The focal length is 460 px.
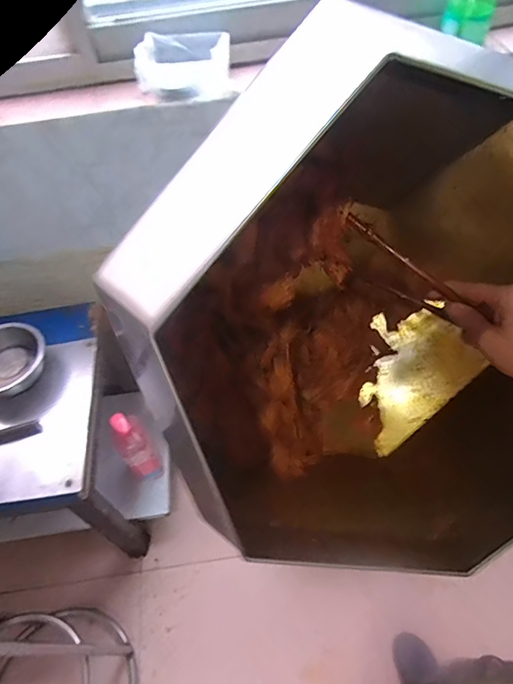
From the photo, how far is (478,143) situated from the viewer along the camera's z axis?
1.922ft

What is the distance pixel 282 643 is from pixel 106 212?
112.8 centimetres

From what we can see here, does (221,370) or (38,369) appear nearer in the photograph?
(221,370)

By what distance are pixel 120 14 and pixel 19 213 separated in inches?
18.51

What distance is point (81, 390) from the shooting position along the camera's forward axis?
1037 mm

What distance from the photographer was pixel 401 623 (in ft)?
3.755

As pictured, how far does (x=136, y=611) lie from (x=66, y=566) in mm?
223

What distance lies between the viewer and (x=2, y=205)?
102.5cm

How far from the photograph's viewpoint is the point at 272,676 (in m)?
1.113

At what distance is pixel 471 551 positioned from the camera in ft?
2.054

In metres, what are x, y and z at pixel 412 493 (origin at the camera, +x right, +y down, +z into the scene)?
(0.231, 0.225, 0.678)

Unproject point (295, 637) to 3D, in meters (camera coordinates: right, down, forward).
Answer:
(0.096, 0.737, 1.142)

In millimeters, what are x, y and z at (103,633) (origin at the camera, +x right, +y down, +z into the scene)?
(-399, 760, 1194)

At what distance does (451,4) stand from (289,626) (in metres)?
1.437

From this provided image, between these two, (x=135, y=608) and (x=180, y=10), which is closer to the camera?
(x=180, y=10)

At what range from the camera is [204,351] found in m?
0.592

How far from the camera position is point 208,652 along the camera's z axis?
1.160m

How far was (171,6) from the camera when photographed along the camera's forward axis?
3.060 ft

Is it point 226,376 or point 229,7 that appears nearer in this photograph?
point 226,376

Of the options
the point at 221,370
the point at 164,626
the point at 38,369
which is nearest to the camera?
the point at 221,370

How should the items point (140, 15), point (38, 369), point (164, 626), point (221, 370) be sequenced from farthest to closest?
point (164, 626)
point (38, 369)
point (140, 15)
point (221, 370)

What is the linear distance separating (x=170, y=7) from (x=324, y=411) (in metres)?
0.867

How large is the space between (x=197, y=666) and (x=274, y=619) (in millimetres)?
223
